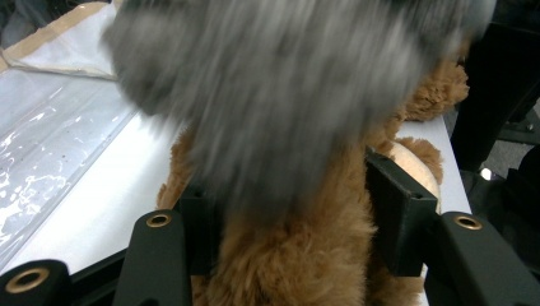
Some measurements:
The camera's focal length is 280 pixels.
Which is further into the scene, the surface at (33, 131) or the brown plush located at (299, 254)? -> the surface at (33, 131)
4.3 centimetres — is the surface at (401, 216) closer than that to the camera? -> no
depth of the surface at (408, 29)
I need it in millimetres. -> 76 millimetres
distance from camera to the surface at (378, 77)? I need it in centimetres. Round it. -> 7 centimetres
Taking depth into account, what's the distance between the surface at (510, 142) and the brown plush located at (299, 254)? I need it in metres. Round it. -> 1.44 metres
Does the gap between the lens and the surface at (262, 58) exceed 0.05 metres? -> yes
